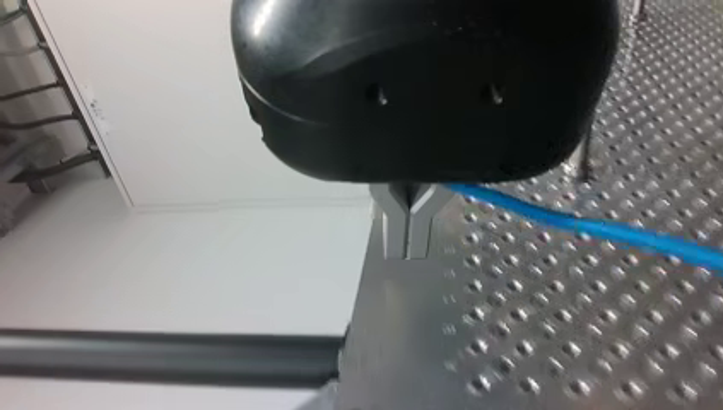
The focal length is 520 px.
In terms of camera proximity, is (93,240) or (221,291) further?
(93,240)

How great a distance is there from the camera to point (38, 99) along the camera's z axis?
1729mm

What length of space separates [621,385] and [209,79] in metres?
1.334

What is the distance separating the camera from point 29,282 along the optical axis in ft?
4.758

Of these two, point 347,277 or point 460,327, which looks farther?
point 347,277

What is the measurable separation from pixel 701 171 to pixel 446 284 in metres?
0.189

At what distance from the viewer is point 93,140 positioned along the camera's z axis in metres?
1.792

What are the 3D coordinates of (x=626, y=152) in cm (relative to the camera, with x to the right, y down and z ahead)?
(18.2, -3.6, 35.7)

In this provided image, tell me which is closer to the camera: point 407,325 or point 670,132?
point 407,325

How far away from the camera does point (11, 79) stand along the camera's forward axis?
1692 millimetres

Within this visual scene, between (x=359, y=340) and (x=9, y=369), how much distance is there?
0.734 feet

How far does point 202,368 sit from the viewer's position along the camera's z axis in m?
0.291

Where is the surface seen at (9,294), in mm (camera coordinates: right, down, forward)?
(-955, 244, 1416)

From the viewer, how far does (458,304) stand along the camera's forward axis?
10.25 inches

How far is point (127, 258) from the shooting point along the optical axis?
4.840 ft

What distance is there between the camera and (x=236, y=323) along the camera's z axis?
1.200 m

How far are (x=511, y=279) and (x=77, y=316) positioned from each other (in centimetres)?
132.3
